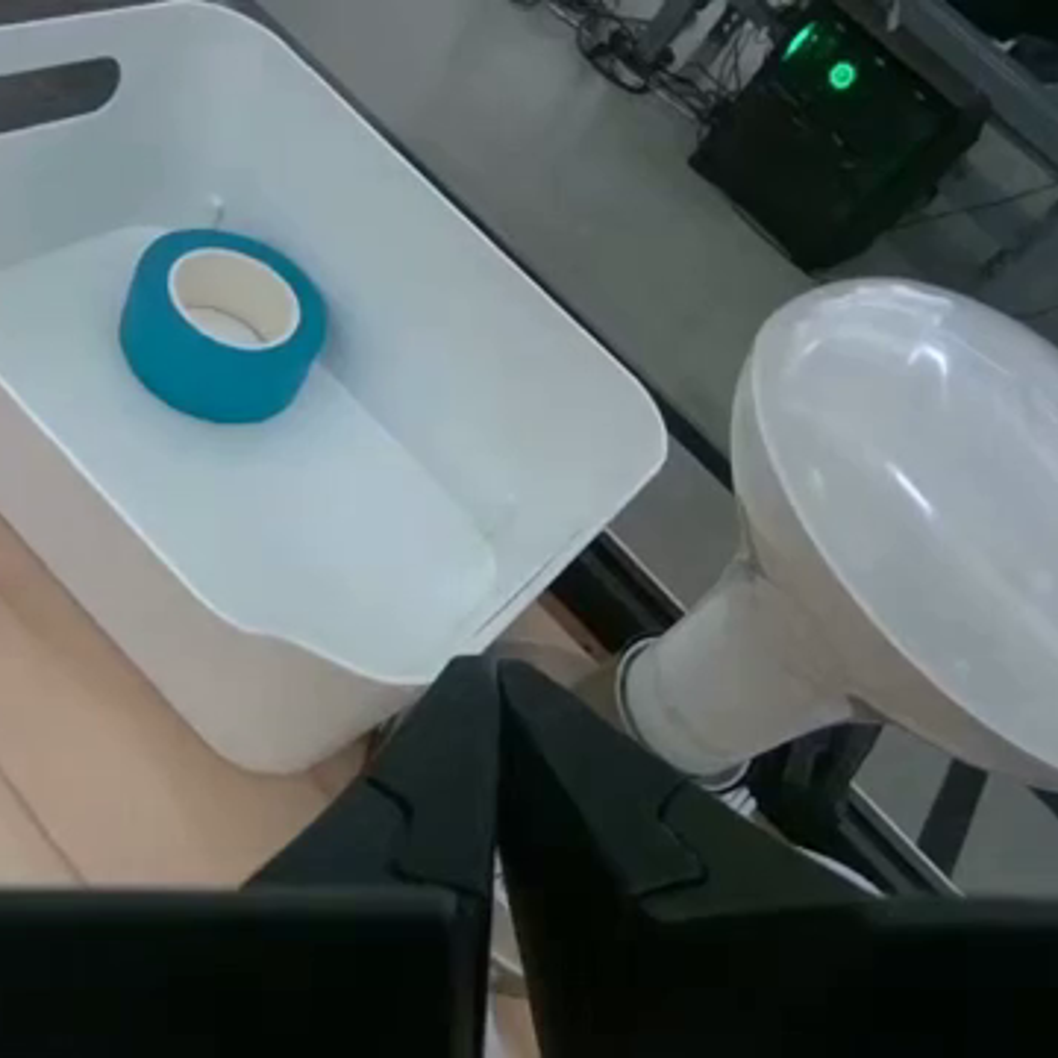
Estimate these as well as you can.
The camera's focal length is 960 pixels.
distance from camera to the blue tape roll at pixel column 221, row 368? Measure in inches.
Approximately 11.3 in
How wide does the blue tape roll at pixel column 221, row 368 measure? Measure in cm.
Approximately 5.9 cm
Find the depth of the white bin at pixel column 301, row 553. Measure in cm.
Approximately 29.2 cm
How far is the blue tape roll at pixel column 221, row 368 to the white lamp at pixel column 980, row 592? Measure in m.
Approximately 0.215 m
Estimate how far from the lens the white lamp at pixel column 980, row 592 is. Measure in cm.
Approximately 12.8 cm
